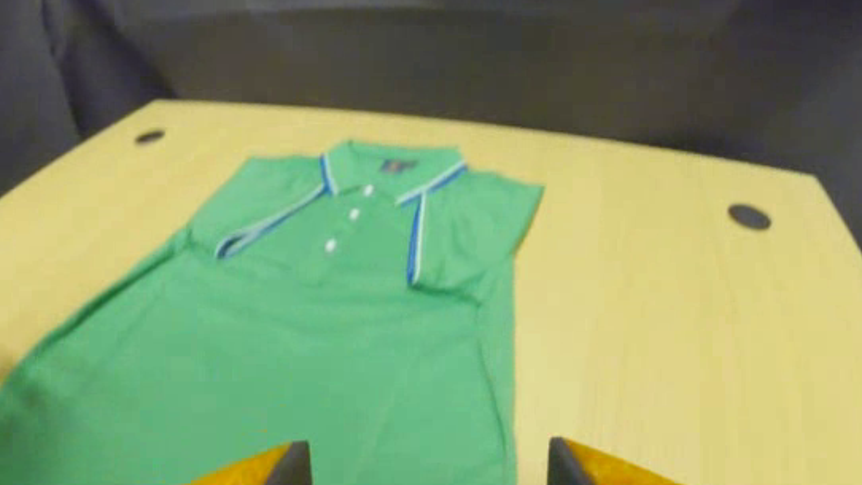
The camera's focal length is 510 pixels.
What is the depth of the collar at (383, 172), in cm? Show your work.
Real size ≈ 16.2 cm
Edges: (321, 168), (456, 177)
Size in the image = √((456 - 321)² + (177 - 168)²) = 135 px
Distance from the camera = focal length · real size / size in the image = 510 · 16.2 / 135 = 61.2 cm
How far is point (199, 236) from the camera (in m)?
0.47
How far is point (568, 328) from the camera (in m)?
0.37
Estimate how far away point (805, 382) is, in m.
0.29
